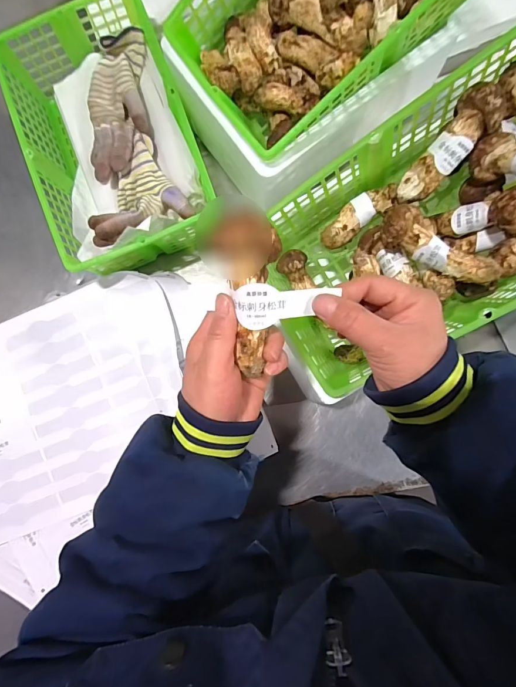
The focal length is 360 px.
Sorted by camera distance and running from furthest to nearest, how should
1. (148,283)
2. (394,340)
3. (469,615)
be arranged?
(148,283) > (394,340) > (469,615)

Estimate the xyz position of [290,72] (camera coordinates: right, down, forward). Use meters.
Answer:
(0.039, -0.337, 0.476)

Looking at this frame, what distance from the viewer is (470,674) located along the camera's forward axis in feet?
0.498

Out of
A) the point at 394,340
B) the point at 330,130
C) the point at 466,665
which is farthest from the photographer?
the point at 330,130

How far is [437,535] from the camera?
0.366 metres

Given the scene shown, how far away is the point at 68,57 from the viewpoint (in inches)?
21.59

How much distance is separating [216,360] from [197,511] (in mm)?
111

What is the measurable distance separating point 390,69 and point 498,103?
0.160 m

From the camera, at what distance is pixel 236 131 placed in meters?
0.442

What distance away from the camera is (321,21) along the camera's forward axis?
0.434 metres

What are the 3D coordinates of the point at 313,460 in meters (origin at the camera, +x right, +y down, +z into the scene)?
(0.081, 0.177, 0.527)

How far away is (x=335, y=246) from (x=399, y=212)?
94 millimetres

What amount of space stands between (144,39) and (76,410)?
1.802 ft

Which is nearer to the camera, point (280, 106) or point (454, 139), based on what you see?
point (454, 139)

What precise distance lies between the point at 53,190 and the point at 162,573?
511mm

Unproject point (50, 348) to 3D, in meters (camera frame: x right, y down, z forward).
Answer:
(-0.329, 0.009, 0.554)

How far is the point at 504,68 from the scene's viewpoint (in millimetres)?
379

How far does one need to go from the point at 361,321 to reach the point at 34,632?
0.329m

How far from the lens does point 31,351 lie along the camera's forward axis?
55.2 cm

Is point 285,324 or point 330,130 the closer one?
point 285,324

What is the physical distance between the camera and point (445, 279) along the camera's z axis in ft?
1.273

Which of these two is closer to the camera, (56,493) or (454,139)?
(454,139)

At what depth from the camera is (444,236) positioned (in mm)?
422
